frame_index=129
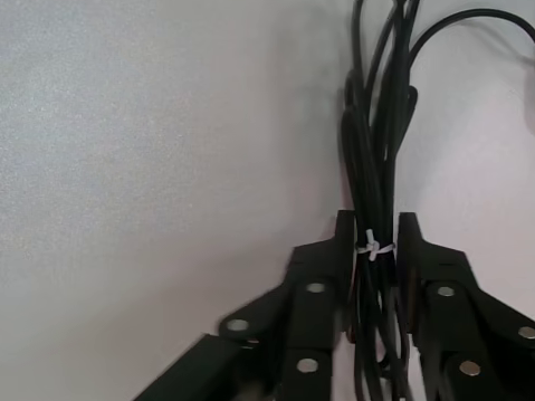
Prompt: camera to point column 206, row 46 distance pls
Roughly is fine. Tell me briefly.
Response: Approximately 0.17 metres.

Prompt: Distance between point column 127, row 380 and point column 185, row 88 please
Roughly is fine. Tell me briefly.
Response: 0.10 metres or so.

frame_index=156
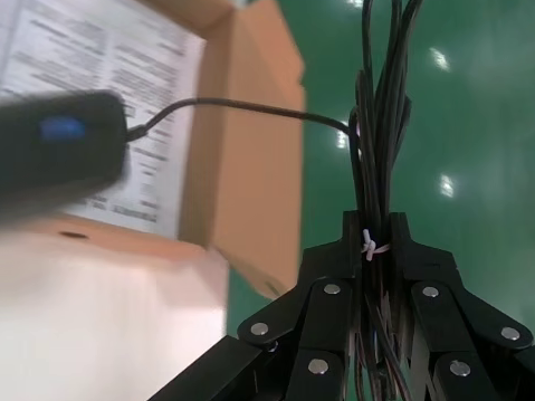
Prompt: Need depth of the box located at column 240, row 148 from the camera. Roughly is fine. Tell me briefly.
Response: 0.42 metres, roughly.

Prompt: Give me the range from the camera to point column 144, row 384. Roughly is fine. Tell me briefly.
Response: About 0.37 metres from the camera.

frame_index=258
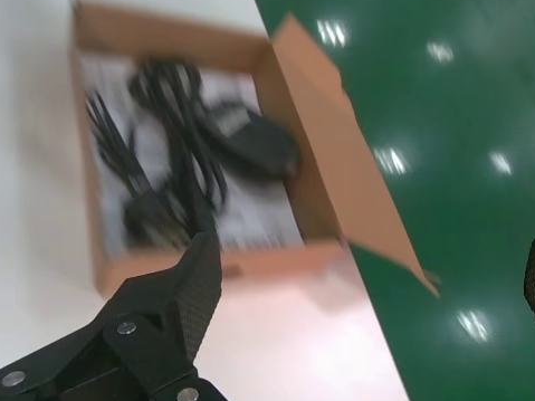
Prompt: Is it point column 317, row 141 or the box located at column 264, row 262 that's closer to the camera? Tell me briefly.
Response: The box located at column 264, row 262, by the look of it.

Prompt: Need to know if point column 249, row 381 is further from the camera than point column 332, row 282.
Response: No.

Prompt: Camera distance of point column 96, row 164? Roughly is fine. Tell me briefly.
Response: The camera is 0.36 metres from point column 96, row 164.

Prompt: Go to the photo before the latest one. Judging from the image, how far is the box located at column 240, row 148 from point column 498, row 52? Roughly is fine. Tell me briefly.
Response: It comes to 2.44 metres.

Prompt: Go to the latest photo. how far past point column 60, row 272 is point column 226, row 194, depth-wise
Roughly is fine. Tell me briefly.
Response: By about 0.06 metres.

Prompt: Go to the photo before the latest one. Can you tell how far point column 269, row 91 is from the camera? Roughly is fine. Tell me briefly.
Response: 0.48 metres, roughly.

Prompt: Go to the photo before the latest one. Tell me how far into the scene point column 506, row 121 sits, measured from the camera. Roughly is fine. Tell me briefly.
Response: I'd say 2.27 metres.

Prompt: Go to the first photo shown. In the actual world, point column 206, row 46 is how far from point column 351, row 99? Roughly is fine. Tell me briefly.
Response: approx 0.05 metres

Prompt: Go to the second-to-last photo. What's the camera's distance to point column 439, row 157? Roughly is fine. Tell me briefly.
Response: 1.89 metres, roughly.

